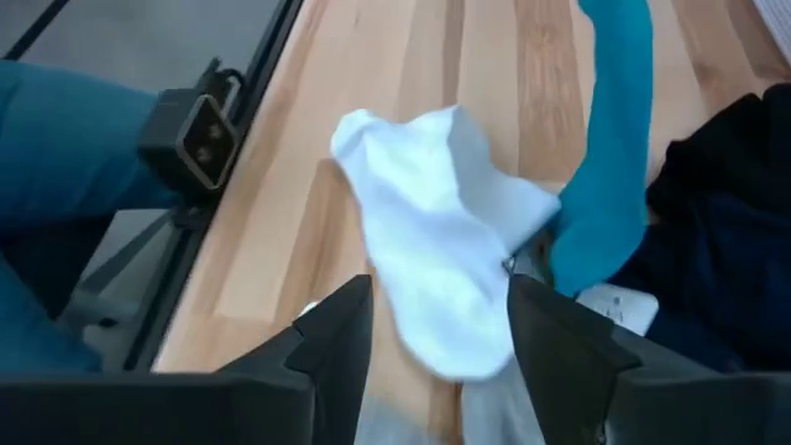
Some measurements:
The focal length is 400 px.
Quick sanity check: is the white garment at (x=451, y=214) closer than 5 centimeters to the end effector tips?
No
Would the gripper have to move left or right to meet the paper tag at (x=624, y=304)?
Right
How far does the hand have to reach forward to get level with the paper tag at (x=624, y=304)? No need to be exact.
6 centimeters
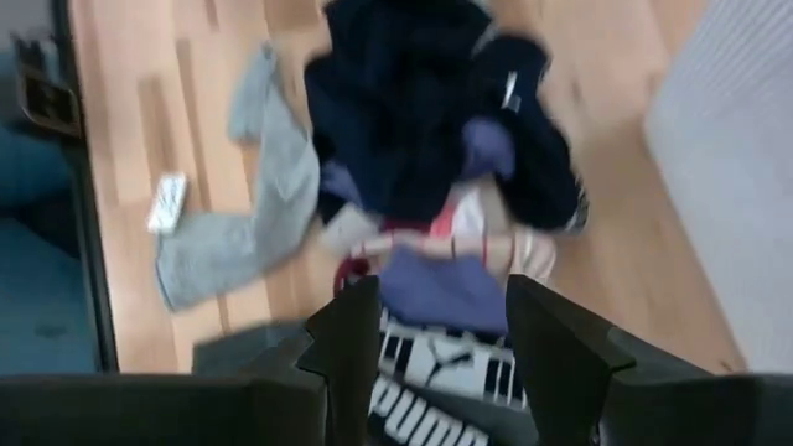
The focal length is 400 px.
Quick sanity check: is the grey sock closer than 30 centimeters to the end effector tips?
Yes
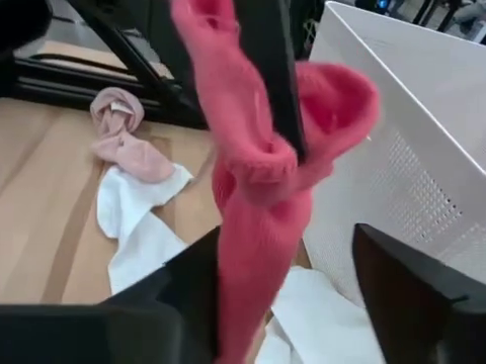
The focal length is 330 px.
Quick sanity check: is the white garment at (x=150, y=244) closer than 50 centimeters to the end effector tips?
Yes
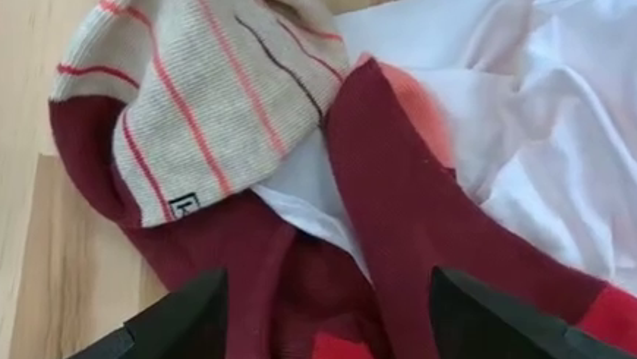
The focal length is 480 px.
Quick sanity check: is the white garment at (x=593, y=107) closer than 5.7 centimeters to the end effector tips?
No
